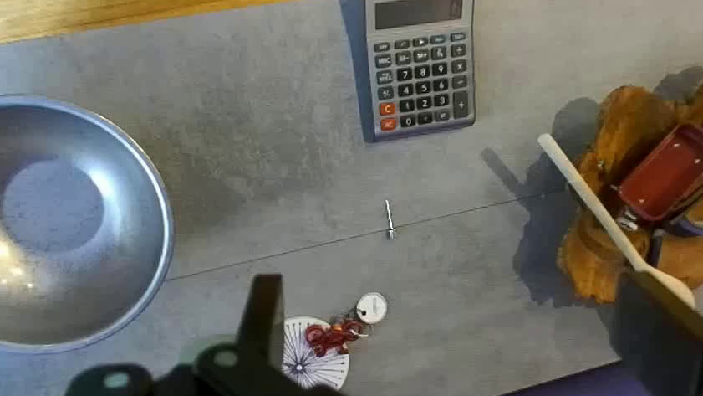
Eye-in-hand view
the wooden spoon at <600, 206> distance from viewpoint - 578 millimetres
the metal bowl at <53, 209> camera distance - 506 millimetres
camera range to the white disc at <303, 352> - 604 millimetres
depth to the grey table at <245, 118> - 545 millimetres
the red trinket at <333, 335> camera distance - 604 millimetres
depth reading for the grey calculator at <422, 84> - 569 millimetres
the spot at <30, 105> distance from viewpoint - 429 millimetres
